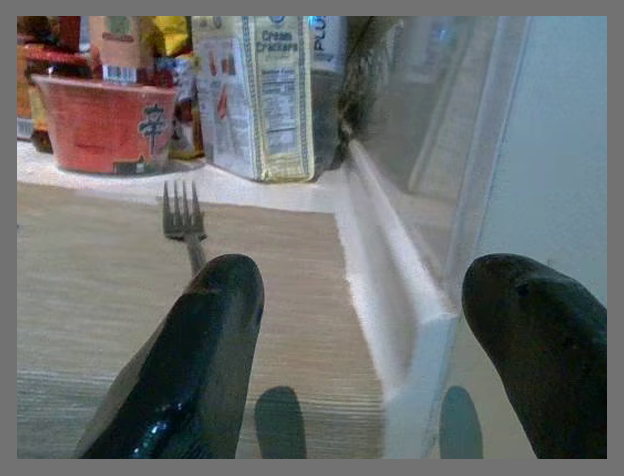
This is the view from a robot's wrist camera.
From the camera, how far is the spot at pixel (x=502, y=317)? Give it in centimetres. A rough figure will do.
9 cm
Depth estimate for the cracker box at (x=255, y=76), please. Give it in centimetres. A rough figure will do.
43 cm
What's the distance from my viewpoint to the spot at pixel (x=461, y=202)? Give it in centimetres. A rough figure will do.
14 cm
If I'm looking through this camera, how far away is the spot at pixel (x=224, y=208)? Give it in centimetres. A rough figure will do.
36 cm
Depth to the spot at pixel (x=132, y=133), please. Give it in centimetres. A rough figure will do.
42 cm
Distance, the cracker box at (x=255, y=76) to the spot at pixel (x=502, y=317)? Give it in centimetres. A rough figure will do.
40 cm
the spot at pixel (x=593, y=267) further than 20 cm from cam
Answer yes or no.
no
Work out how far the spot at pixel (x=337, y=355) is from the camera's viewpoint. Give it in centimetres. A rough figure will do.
17 cm
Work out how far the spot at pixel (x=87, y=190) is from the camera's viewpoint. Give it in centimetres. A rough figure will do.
37 cm
